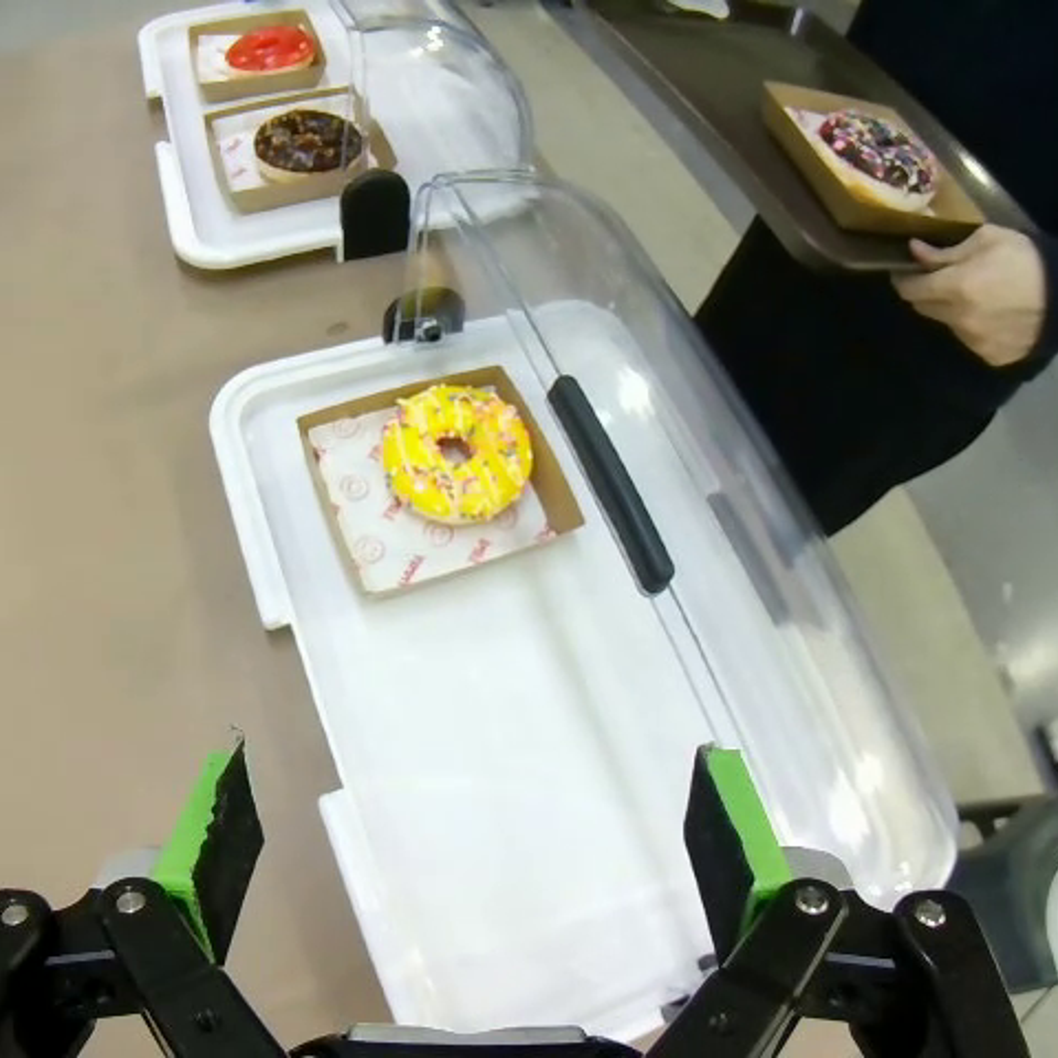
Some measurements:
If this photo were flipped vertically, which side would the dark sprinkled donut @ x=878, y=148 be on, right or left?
right
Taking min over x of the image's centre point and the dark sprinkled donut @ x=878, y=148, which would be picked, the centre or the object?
the centre
